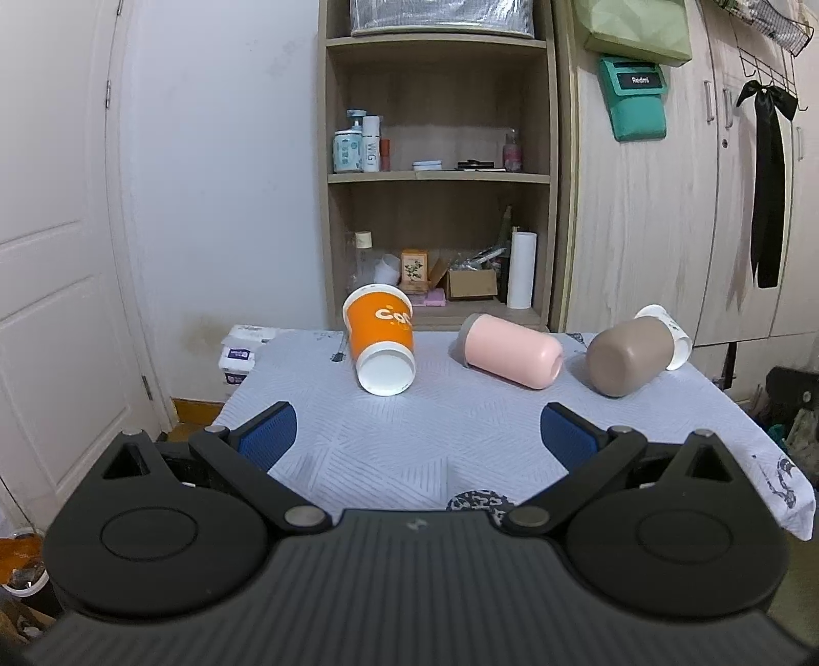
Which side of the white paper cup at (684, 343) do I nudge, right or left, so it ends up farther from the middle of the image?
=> left
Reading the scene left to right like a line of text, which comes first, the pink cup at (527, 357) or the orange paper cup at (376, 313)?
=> the orange paper cup
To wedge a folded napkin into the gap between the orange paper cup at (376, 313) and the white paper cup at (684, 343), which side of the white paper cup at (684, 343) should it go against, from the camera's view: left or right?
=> left
